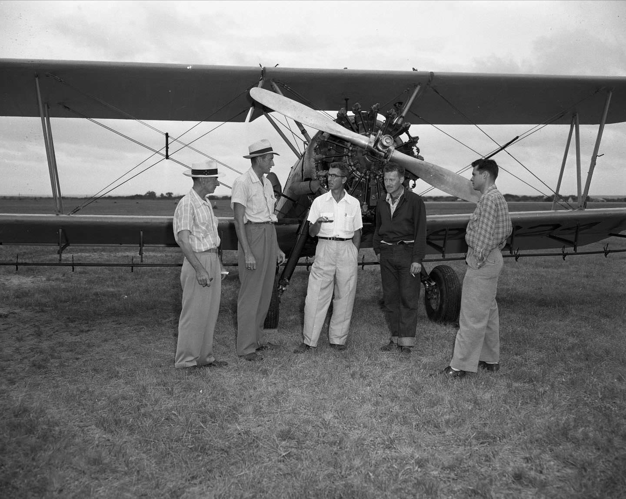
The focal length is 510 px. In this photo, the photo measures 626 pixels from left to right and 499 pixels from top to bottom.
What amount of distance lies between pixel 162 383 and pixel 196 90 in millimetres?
4007

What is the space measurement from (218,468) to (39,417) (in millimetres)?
1358

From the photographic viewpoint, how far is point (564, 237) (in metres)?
7.72

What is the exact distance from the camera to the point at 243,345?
4.55m

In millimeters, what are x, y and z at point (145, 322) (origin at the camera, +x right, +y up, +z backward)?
(-2048, -898, -6207)

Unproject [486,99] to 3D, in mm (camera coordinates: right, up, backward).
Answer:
(2359, 2045, -6898)

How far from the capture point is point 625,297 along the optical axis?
780cm

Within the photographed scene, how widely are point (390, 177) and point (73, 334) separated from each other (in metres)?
3.84

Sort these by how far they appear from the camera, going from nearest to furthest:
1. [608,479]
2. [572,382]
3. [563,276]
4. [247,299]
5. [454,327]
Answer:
1. [608,479]
2. [572,382]
3. [247,299]
4. [454,327]
5. [563,276]

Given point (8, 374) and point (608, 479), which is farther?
point (8, 374)

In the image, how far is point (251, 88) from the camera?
5.87 m

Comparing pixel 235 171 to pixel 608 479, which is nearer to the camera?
pixel 608 479

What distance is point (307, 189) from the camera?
19.3 ft

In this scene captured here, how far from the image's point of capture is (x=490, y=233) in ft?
12.3

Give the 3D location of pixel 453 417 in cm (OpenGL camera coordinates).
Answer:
(88, -106, -320)

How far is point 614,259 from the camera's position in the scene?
13.8m

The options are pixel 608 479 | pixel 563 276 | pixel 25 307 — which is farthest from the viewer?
pixel 563 276

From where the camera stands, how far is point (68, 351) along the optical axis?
4887 mm

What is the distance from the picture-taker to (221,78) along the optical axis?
6.07 m

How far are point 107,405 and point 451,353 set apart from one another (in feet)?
9.81

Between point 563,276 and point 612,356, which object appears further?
point 563,276

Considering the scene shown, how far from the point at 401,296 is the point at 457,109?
3404 millimetres

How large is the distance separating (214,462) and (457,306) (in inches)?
161
